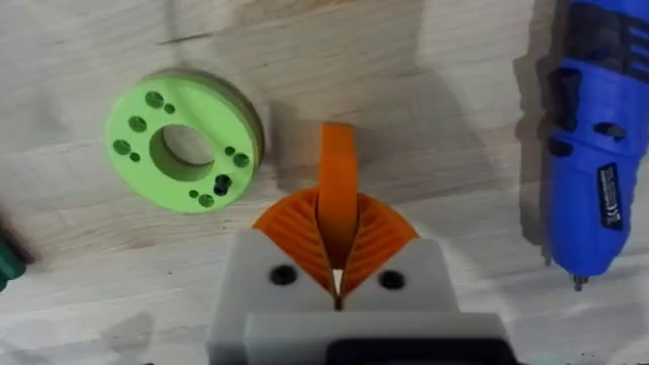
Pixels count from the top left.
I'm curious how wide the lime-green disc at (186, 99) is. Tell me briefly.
Around 8.8 cm, I'd say.
